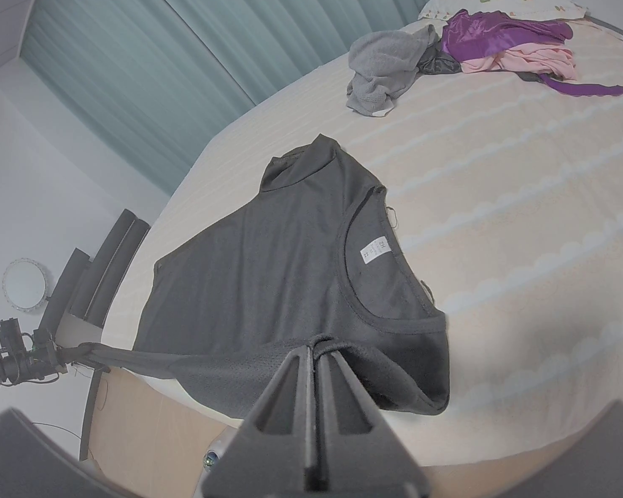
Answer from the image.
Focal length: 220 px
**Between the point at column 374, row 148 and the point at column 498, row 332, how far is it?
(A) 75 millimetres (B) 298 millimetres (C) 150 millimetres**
(B) 298 millimetres

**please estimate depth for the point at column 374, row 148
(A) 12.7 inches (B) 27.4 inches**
(A) 12.7 inches

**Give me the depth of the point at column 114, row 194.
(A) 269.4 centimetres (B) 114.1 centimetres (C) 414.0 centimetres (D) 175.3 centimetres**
(D) 175.3 centimetres

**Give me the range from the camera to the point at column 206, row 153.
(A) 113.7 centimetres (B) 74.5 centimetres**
(A) 113.7 centimetres

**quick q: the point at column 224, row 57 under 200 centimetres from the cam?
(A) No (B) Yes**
(B) Yes

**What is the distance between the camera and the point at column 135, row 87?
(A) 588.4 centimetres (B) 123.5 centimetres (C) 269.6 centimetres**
(B) 123.5 centimetres

